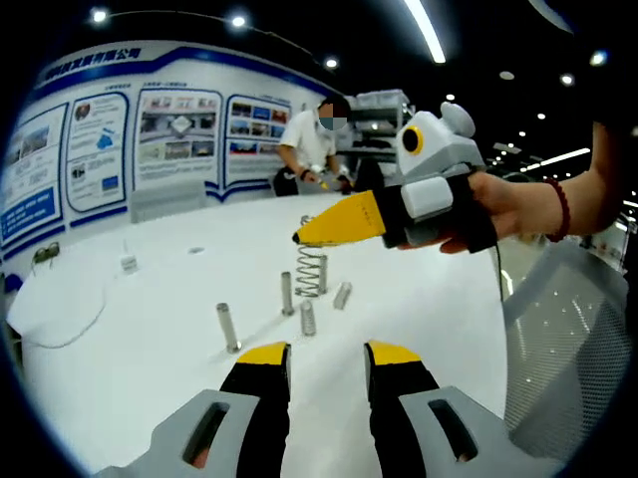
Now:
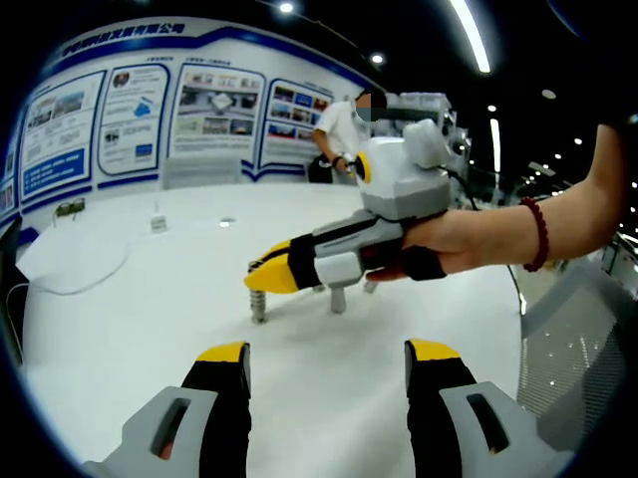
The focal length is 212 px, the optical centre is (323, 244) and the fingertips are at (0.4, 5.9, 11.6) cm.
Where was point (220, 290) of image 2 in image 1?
[197, 323]
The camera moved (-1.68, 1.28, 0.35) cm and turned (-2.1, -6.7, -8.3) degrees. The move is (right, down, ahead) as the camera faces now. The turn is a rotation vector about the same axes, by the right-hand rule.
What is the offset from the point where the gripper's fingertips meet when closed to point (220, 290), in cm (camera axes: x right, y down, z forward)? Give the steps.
Match in image 1: (197, 323)
Lens distortion: too large to triangulate
Depth ~ 23.2 cm
Right of the camera ~ -12.5 cm
Down from the camera ~ 5.6 cm
From the fingertips = (right, down, depth) - fingertips = (-12.5, 5.6, 23.2) - (0.4, 5.9, 11.6) = (-12.9, -0.3, 11.6) cm
Between the fingers? no
